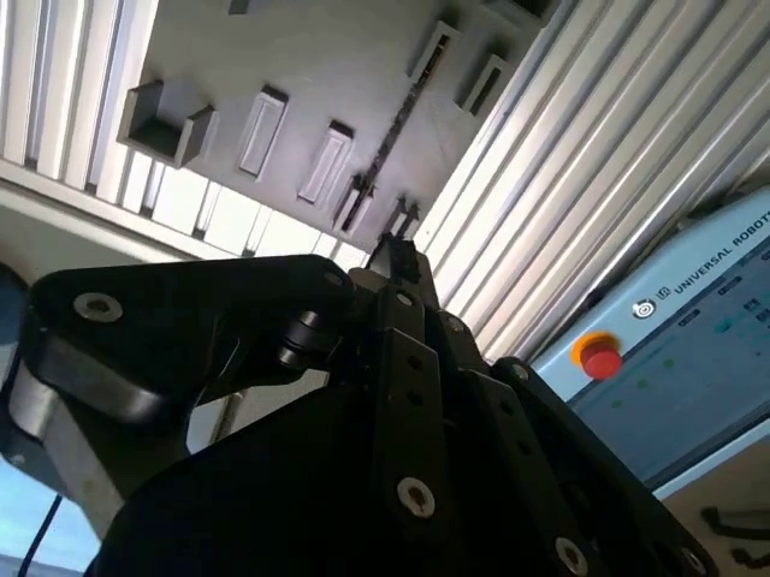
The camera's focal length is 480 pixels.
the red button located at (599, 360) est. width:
2.8 cm
